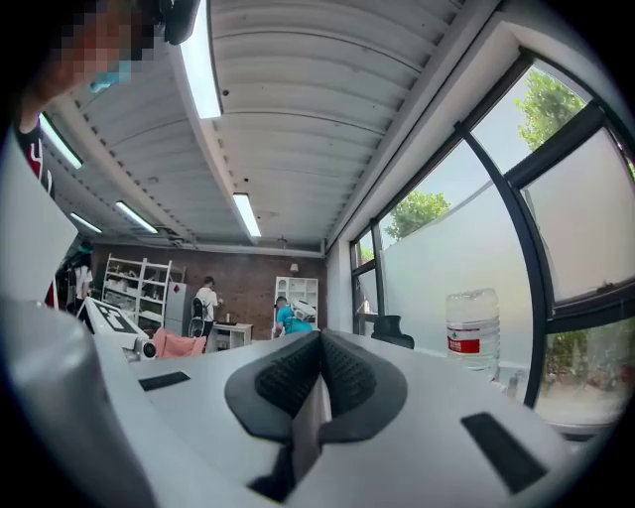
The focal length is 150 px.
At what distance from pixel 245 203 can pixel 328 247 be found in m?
2.334

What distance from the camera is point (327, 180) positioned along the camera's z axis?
2.063 meters

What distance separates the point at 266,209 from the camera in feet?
8.882

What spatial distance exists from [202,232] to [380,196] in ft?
13.850

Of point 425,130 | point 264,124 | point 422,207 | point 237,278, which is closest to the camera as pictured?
point 425,130

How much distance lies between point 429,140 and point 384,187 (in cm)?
75.9

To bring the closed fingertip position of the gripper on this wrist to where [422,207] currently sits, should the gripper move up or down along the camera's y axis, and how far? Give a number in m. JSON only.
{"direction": "up", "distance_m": 0.570}

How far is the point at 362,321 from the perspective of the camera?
2.790 m

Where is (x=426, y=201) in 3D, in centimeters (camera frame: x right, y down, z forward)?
(118.1, -56.8, 139.0)

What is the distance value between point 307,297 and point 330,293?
0.637 meters

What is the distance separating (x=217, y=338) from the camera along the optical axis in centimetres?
292.6

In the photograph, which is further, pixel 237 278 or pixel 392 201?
pixel 237 278

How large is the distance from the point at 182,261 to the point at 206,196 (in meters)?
2.539

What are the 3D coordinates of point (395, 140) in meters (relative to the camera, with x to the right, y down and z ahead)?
(0.775, -1.141, 1.199)

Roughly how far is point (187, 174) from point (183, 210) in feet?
4.009

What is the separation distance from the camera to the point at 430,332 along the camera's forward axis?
3.973 ft

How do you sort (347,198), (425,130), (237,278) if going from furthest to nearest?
1. (237,278)
2. (347,198)
3. (425,130)

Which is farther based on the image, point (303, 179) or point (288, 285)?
point (288, 285)

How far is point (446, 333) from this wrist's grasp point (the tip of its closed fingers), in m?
0.820

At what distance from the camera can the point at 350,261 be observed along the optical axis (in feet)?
10.526

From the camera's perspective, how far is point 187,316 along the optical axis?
106.42 inches

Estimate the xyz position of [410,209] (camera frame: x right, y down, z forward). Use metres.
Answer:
(1.134, -0.541, 1.644)

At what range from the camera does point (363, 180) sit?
1894 millimetres

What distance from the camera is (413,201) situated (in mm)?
1585

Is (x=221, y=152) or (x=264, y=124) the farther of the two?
(x=221, y=152)

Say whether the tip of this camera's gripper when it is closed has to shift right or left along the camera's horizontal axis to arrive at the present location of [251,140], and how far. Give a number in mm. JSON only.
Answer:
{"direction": "left", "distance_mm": 762}

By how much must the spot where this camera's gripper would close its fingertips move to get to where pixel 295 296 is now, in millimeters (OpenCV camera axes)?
(-576, 1020, 3572)
